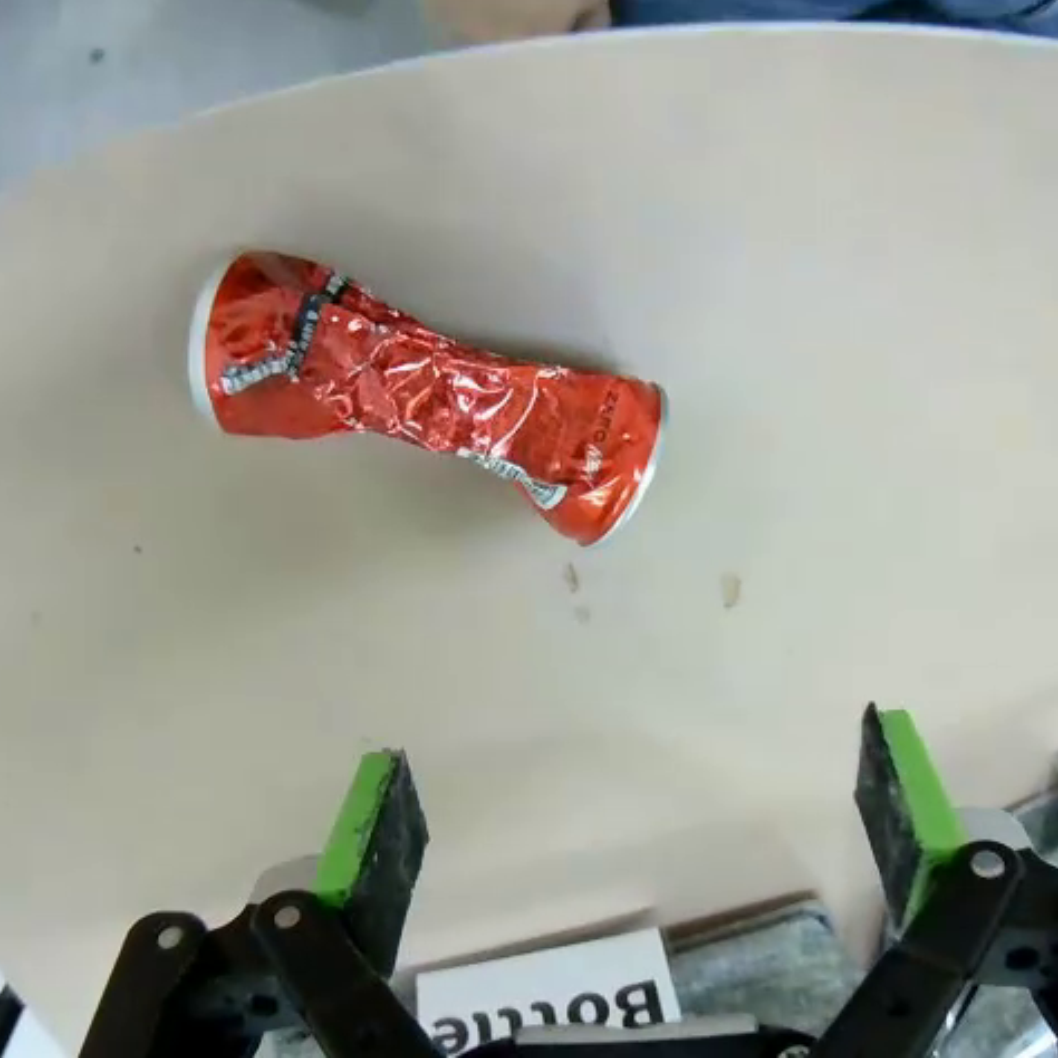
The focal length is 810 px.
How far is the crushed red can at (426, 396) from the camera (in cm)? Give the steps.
Actual size ≈ 12.5 cm
Endpoints: (193, 323), (656, 468)
Apparent size = √((656 - 193)² + (468 - 323)²) = 485 px
Distance from the camera = focal length · actual size / apparent size = 810 · 12.5 / 485 = 20.9 cm
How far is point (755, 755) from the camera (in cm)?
30.7
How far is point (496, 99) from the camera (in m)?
0.221
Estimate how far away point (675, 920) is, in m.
0.334
